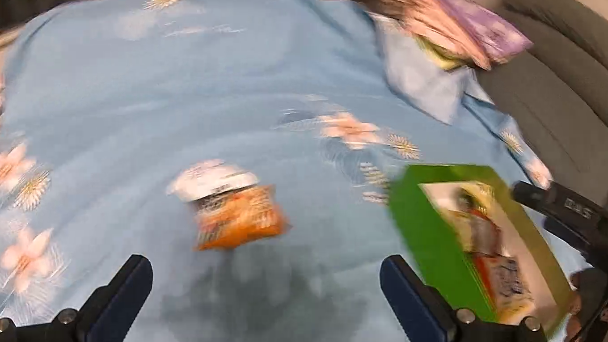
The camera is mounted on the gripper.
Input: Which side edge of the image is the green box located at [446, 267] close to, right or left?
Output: Right
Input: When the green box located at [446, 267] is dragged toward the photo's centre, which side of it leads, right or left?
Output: Left
